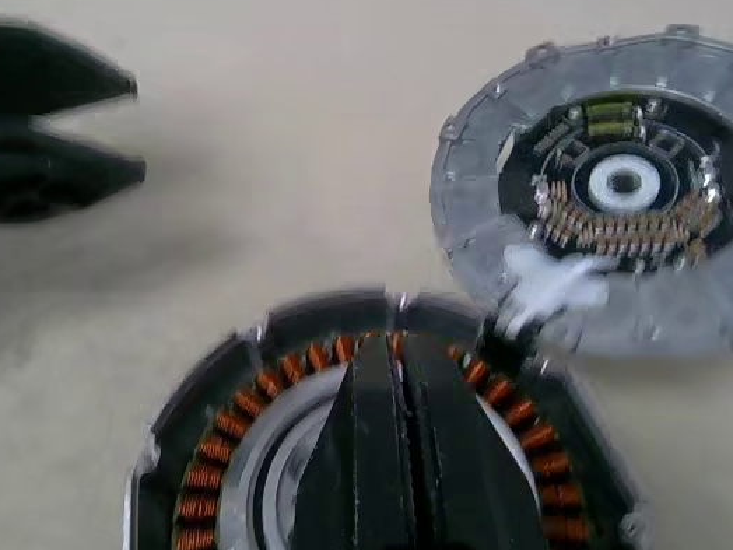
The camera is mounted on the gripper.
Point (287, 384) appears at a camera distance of 12.0 cm.
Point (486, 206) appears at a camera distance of 13.4 cm.
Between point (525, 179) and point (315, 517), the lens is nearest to point (315, 517).
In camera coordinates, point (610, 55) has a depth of 14.4 cm.
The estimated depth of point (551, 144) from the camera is 14.0 cm.
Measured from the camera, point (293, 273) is 16.0 cm away.
